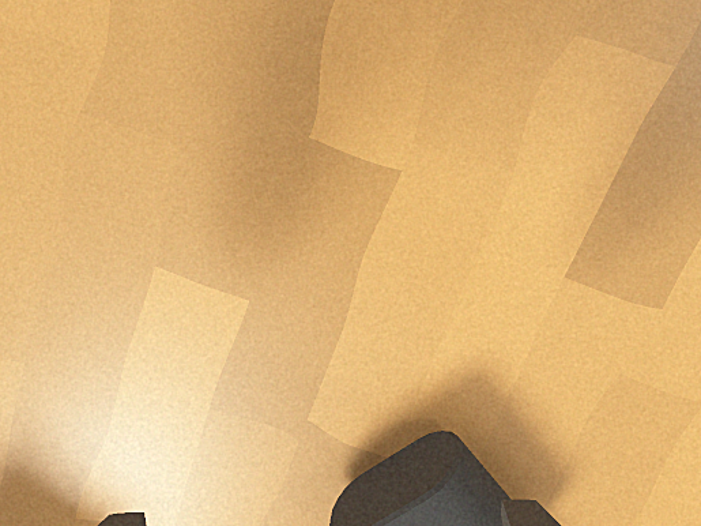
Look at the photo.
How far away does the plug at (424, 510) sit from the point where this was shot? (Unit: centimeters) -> 17.8 centimeters
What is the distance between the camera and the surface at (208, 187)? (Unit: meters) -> 0.173 meters
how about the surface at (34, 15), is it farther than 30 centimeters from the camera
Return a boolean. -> false
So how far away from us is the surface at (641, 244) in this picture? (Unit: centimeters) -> 17.6 centimeters
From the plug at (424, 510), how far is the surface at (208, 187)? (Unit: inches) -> 3.5 inches
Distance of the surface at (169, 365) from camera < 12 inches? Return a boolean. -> true
